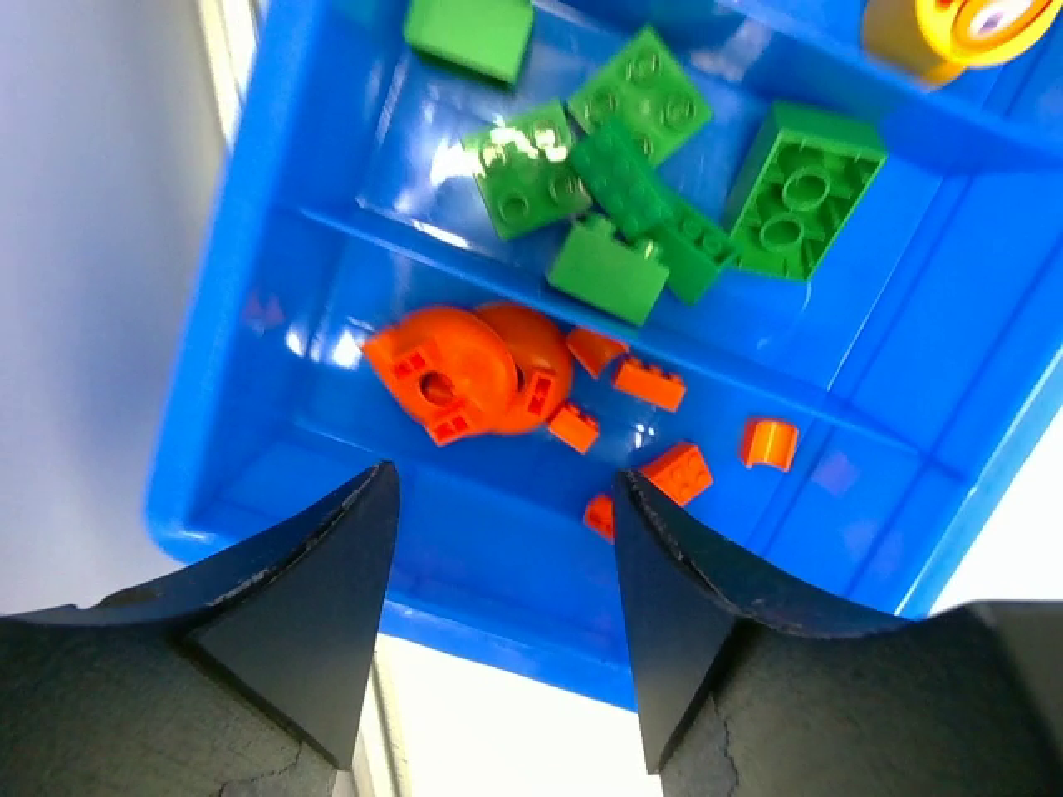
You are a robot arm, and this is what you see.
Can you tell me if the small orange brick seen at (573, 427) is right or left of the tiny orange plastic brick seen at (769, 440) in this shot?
Left.
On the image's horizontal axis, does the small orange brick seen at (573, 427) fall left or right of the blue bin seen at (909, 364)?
Left.
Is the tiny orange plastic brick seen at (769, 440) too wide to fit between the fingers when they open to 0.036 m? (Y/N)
N.
